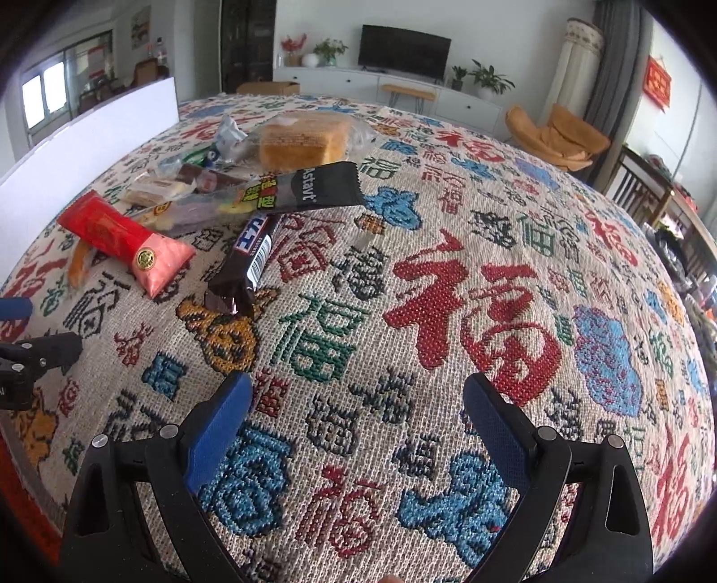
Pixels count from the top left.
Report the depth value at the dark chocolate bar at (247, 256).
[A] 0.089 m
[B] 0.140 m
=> B
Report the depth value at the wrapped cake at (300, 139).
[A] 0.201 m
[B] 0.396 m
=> A
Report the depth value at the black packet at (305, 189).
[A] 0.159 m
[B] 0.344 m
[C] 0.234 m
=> A
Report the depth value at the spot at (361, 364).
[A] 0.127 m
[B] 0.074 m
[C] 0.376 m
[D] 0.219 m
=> A
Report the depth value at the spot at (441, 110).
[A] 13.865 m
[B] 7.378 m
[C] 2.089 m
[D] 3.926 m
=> C
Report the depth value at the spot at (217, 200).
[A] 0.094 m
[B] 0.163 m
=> B
